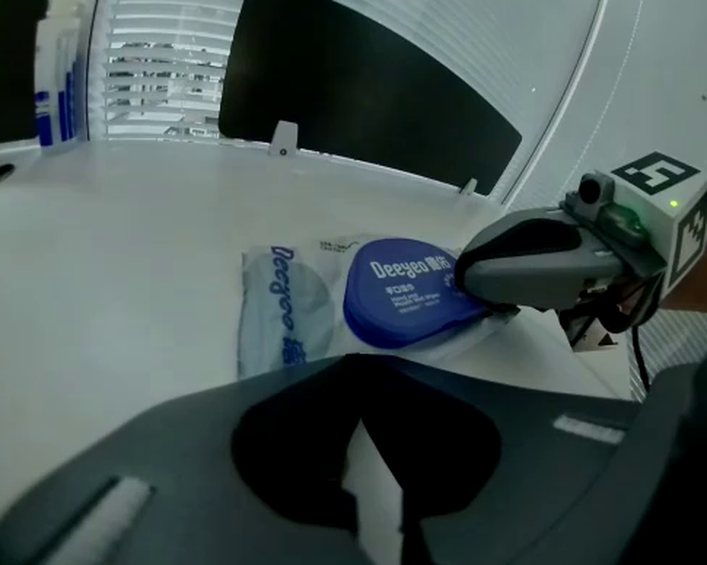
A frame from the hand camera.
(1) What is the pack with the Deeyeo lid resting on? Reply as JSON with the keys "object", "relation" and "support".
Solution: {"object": "Deeyeo pack", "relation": "on", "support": "white table"}
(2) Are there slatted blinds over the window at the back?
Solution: Yes, there are.
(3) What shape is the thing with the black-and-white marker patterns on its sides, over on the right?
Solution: A cube
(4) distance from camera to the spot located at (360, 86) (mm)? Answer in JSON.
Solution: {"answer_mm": 273}
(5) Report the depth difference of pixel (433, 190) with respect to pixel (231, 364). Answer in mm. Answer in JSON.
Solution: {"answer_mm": 372}
